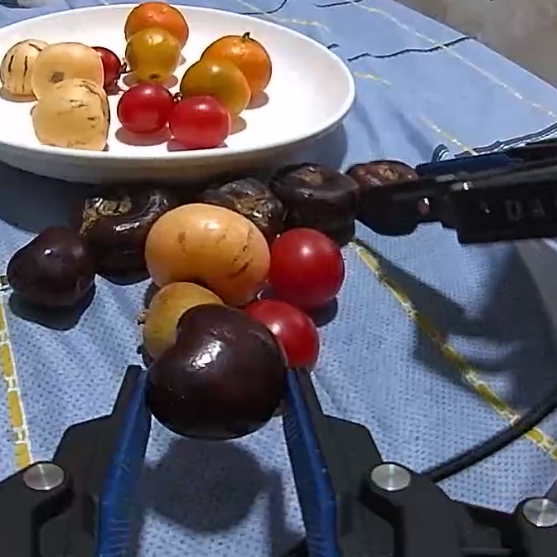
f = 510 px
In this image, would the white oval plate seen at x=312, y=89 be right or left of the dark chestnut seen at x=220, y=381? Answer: right
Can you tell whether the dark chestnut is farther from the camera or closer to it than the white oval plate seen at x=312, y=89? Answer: closer
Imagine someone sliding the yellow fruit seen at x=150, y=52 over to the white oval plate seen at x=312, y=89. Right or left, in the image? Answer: right
